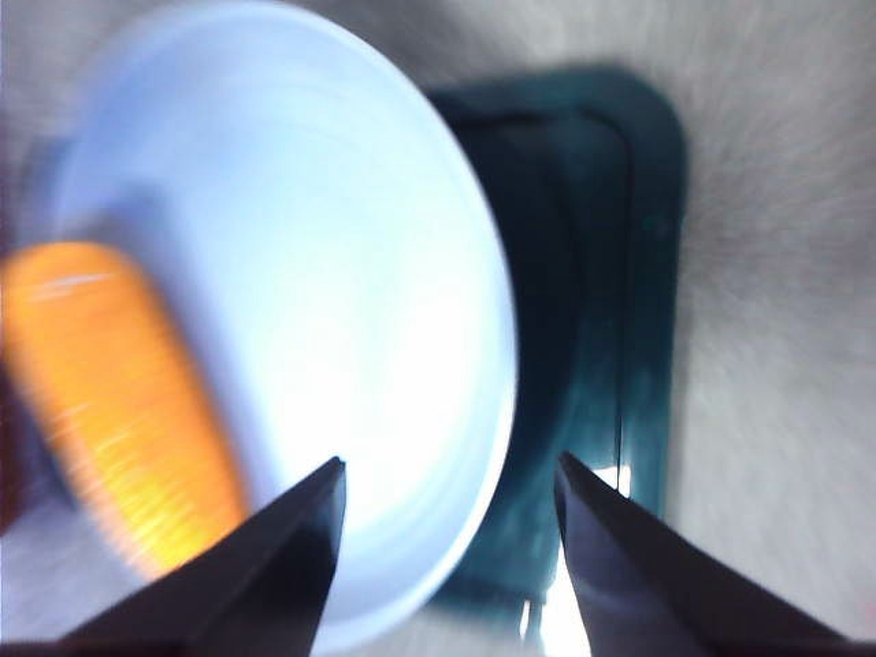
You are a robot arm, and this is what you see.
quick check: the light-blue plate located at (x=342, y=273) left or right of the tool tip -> left
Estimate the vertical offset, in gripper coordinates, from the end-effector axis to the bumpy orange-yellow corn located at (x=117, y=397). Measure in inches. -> down 0.9 inches
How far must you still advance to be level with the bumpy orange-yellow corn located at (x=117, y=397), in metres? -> roughly 0.076 metres
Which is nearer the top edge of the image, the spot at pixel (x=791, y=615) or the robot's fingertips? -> the robot's fingertips
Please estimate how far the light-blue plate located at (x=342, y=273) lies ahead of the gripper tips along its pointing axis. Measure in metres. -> roughly 0.086 metres
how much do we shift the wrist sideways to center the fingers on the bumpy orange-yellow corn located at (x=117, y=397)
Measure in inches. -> left 4.3 inches
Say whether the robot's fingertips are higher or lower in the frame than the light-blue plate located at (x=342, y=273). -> lower
